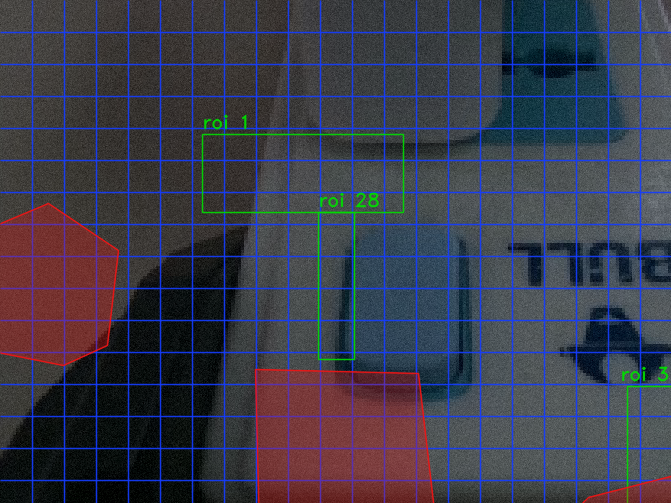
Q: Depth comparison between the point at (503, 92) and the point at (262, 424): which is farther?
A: Probably the point at (503, 92).
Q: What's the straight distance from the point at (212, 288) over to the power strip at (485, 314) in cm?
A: The distance is about 2.8 cm.
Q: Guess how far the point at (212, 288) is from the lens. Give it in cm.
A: The depth is 8.2 cm.
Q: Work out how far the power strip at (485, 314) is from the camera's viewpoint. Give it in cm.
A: Roughly 7.9 cm from the viewpoint.
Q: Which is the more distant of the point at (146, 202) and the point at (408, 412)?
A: The point at (146, 202) is further away.
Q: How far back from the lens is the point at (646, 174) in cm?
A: Depth: 8.8 cm.
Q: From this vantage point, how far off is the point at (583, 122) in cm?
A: The point at (583, 122) sits about 9.4 cm away.
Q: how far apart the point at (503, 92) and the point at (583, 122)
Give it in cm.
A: Roughly 1.1 cm in a straight line.
